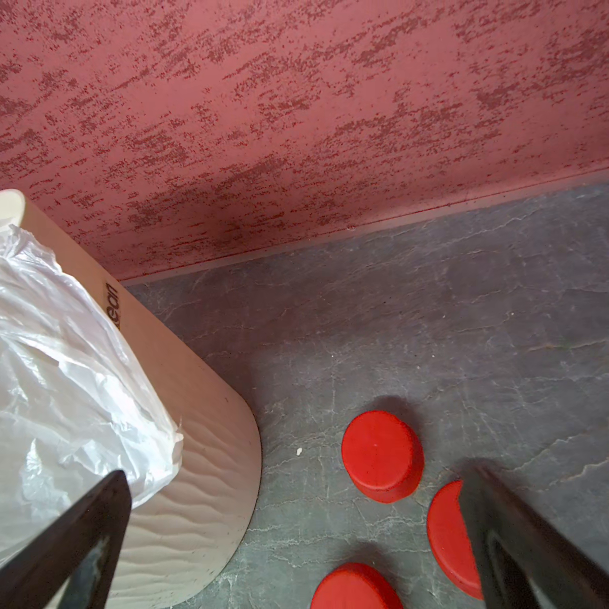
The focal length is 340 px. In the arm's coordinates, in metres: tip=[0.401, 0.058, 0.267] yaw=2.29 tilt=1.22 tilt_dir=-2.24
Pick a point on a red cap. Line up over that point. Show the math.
Red cap: at (380, 442)
Where the gripper would land: (433, 574)
Error right in the picture ≈ -0.018 m
Error up in the picture ≈ 0.085 m
Picture right, in the arm's axes = (cos(yaw), sin(yaw)) = (cos(2.29), sin(2.29)) = (-0.659, 0.752)
Picture up, in the arm's axes = (-sin(yaw), cos(yaw)) = (-0.752, -0.659)
Move = error right × picture right + error up × picture up = -0.018 × (-0.659, 0.752) + 0.085 × (-0.752, -0.659) = (-0.052, -0.070) m
New position = tip + move = (0.401, 0.058) + (-0.052, -0.070) = (0.349, -0.012) m
Length of the move = √((-0.052)² + (-0.070)²) = 0.087 m
Lined up to begin with (within 0.02 m)? 0.087 ≥ 0.02, so no
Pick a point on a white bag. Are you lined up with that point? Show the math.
White bag: at (29, 407)
Where the gripper would land: (433, 574)
Error right in the picture ≈ -0.120 m
Error up in the picture ≈ 0.039 m
Picture right, in the arm's axes = (cos(yaw), sin(yaw)) = (cos(2.29), sin(2.29)) = (-0.659, 0.752)
Picture up, in the arm's axes = (-sin(yaw), cos(yaw)) = (-0.752, -0.659)
Move = error right × picture right + error up × picture up = -0.120 × (-0.659, 0.752) + 0.039 × (-0.752, -0.659) = (0.050, -0.116) m
New position = tip + move = (0.401, 0.058) + (0.050, -0.116) = (0.451, -0.058) m
Length of the move = √(0.050² + (-0.116)²) = 0.126 m
Lined up (within 0.02 m)? 0.126 ≥ 0.02, so no
